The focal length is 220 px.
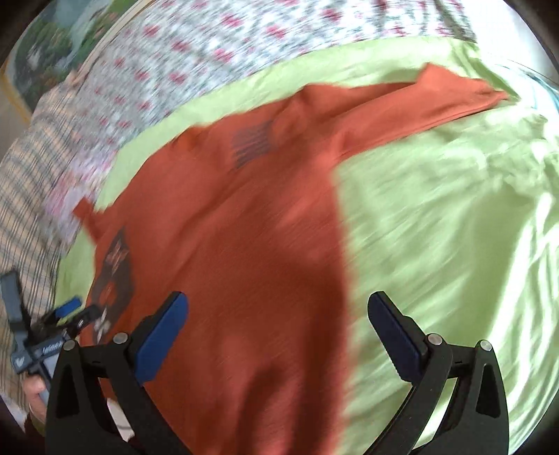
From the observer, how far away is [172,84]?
436 mm

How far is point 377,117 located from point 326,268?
186 mm

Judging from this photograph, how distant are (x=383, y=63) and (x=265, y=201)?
15.77 inches

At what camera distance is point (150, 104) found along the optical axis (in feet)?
1.573

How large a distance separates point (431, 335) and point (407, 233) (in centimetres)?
10.1

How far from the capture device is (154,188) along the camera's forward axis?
366mm

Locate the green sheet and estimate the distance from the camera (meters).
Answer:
(454, 228), 0.131 meters

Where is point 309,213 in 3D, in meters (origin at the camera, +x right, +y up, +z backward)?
(0.028, 0.018, -0.189)

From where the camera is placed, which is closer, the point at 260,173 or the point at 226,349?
the point at 226,349

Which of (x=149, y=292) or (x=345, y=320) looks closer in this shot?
(x=345, y=320)

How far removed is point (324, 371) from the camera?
0.116 m

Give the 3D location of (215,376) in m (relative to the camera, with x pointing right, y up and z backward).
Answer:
(-0.050, -0.115, -0.142)

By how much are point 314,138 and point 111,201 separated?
57.9 cm

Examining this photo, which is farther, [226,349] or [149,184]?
[149,184]

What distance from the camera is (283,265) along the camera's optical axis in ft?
0.586

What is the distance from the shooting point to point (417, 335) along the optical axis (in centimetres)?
6.6

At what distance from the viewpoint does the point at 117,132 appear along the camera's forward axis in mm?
554

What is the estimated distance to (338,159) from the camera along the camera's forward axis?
218 millimetres
